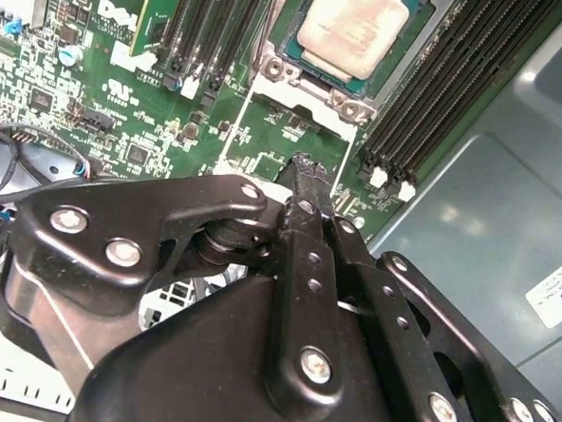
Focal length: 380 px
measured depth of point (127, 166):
23cm
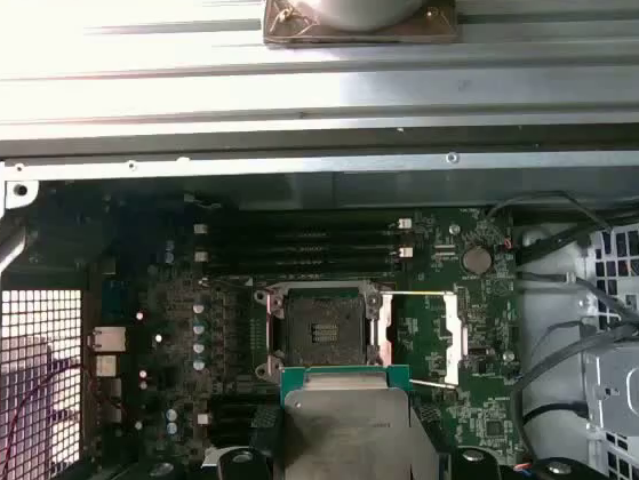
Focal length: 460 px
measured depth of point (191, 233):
34cm
